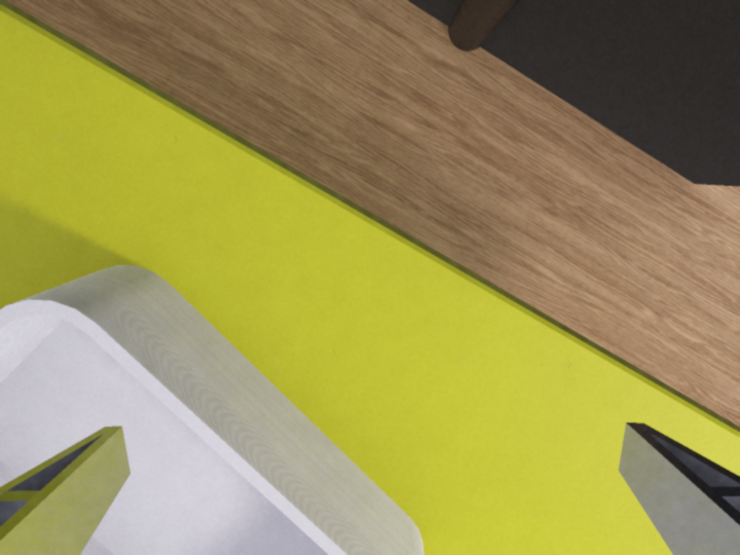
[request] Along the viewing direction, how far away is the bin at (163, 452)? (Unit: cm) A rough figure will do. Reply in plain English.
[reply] The range from the camera to the bin at (163, 452) is 23 cm.
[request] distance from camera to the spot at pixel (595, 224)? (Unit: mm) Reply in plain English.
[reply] From the viewpoint of this photo, the spot at pixel (595, 224) is 1123 mm away.
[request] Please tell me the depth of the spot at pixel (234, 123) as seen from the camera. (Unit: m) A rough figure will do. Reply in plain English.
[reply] Looking through the camera, the spot at pixel (234, 123) is about 1.08 m away.
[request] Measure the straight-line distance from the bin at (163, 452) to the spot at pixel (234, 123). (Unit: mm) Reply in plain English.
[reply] Between the bin at (163, 452) and the spot at pixel (234, 123), the distance is 985 mm.
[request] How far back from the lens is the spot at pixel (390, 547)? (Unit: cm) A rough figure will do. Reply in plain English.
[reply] In camera coordinates, the spot at pixel (390, 547) has a depth of 20 cm.
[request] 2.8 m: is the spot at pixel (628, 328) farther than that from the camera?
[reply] No.
